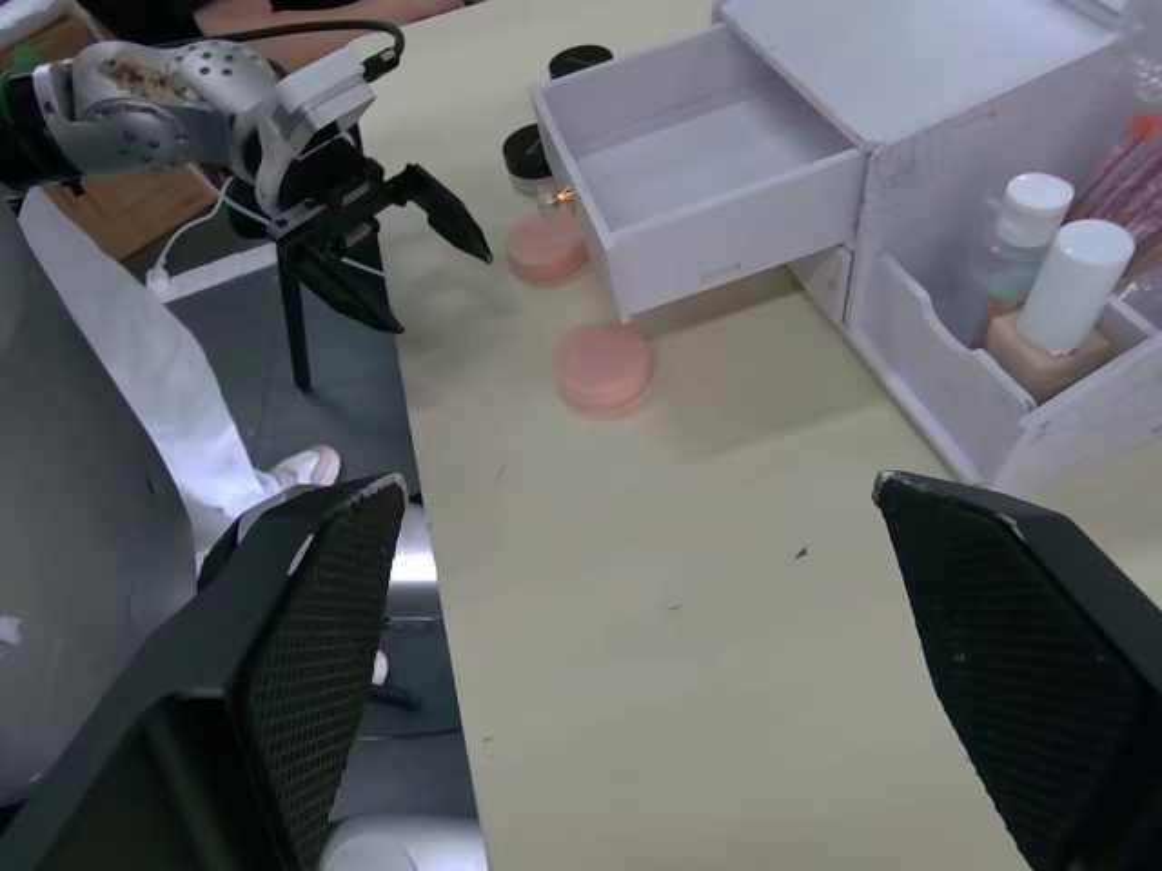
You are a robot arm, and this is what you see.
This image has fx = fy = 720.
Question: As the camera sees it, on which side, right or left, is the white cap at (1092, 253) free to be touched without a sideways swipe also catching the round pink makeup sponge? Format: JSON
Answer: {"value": "right"}

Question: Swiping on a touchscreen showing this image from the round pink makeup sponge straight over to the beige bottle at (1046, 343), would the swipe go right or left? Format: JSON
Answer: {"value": "right"}

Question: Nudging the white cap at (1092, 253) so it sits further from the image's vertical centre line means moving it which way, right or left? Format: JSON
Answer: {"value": "right"}

